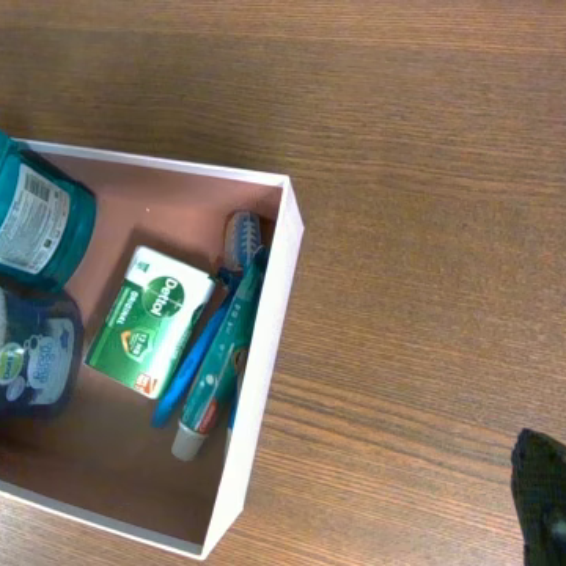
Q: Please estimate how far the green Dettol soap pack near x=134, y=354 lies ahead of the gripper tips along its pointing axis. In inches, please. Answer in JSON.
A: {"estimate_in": 8.0}
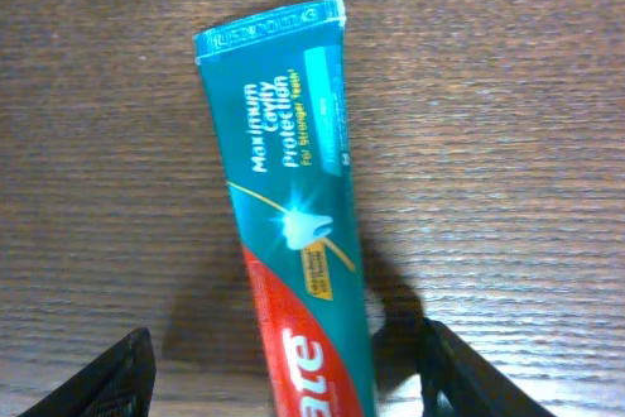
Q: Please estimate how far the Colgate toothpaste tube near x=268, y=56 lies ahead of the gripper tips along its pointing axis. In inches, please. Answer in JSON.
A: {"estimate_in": 0.9}
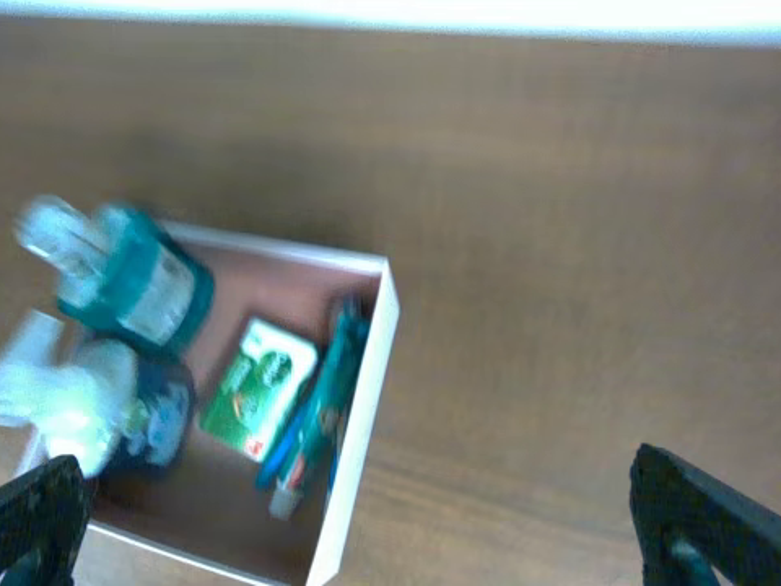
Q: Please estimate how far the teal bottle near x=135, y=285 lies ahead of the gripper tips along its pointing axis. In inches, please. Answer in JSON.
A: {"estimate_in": 9.3}
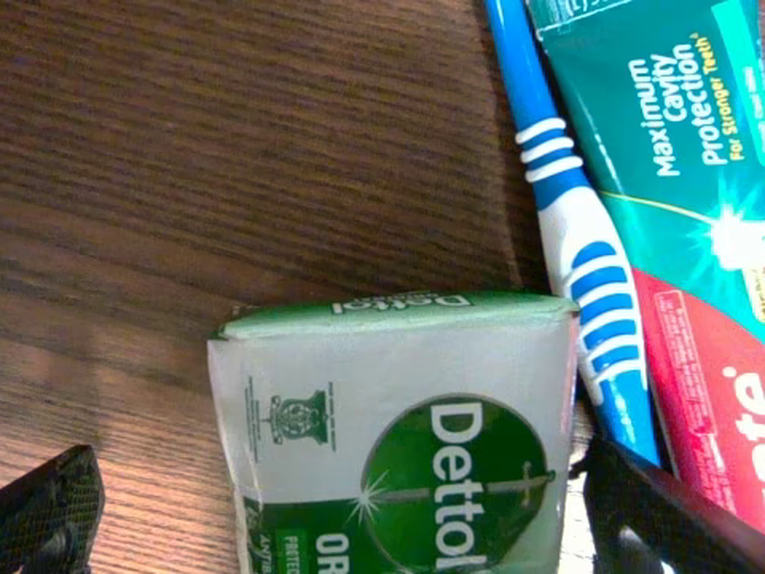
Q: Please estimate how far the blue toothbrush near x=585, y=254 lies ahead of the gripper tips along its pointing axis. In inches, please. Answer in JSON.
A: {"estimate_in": 0.4}
